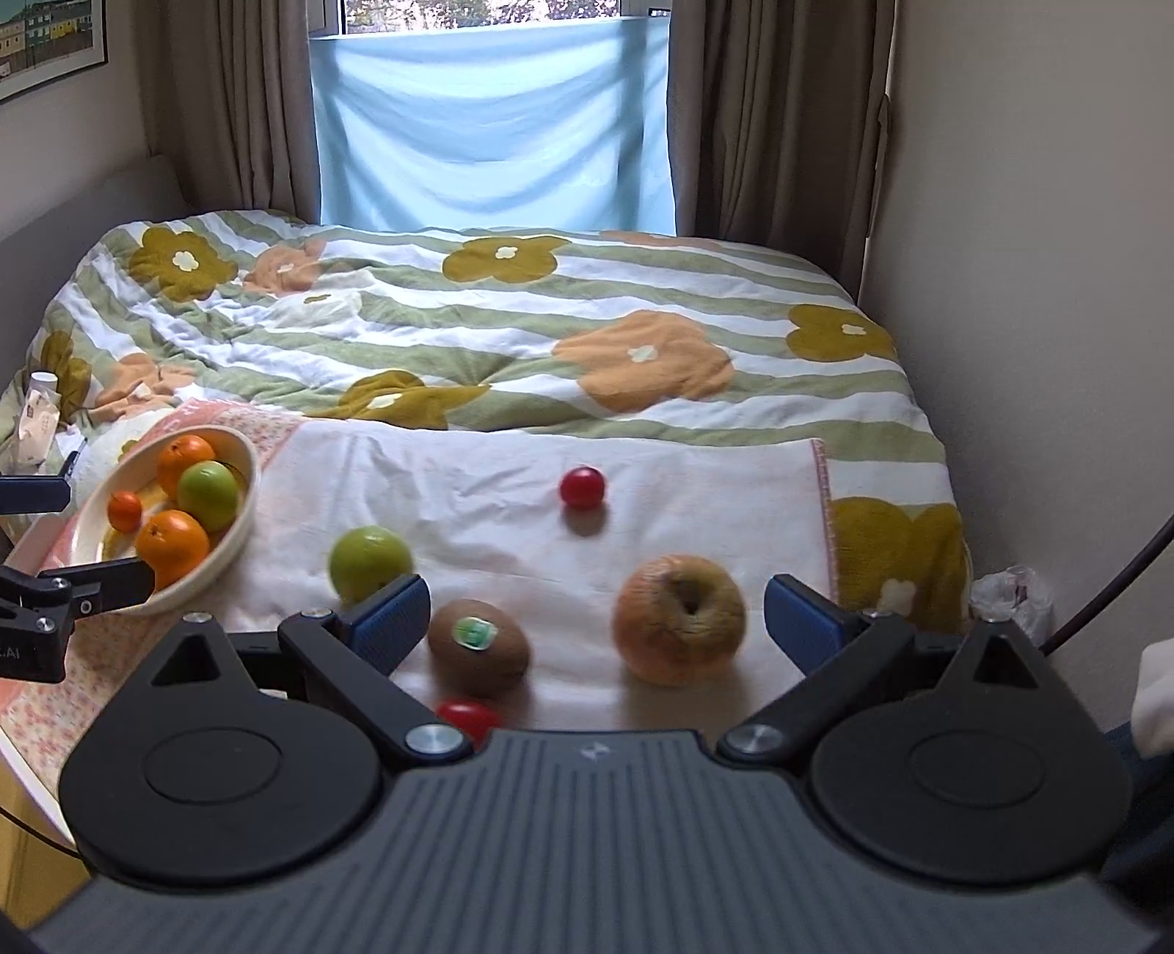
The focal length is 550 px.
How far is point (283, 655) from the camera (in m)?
0.077
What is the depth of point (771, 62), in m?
1.035
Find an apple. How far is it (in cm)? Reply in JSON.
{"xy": [368, 558], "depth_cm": 29.6}
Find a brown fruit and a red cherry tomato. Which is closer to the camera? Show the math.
Brown fruit: at (679, 624), depth ≈ 25.4 cm
Red cherry tomato: at (585, 485), depth ≈ 37.5 cm
Compare the depths: 25.4 < 37.5
Closer: brown fruit
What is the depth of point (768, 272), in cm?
114.5
